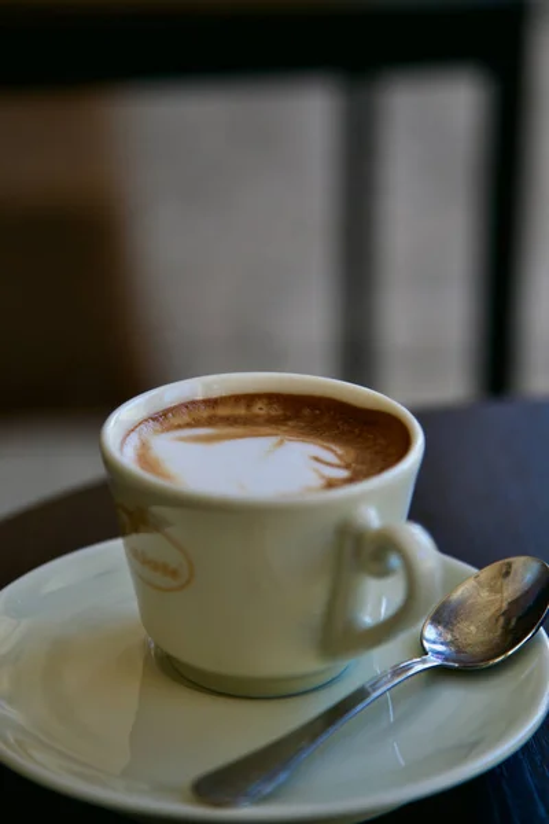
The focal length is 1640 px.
Between the cup handle seen at x=379, y=563 and the surface at x=456, y=466, the one lying at greater depth is the surface at x=456, y=466.
The range from the camera to the spoon handle seen at x=297, y=743 is 43.5 centimeters.
The camera sees the white ceramic cup seen at x=271, y=556 at a depth of 44.5 centimeters.
The range from the camera to the surface at x=183, y=430 is 50.7 centimeters.
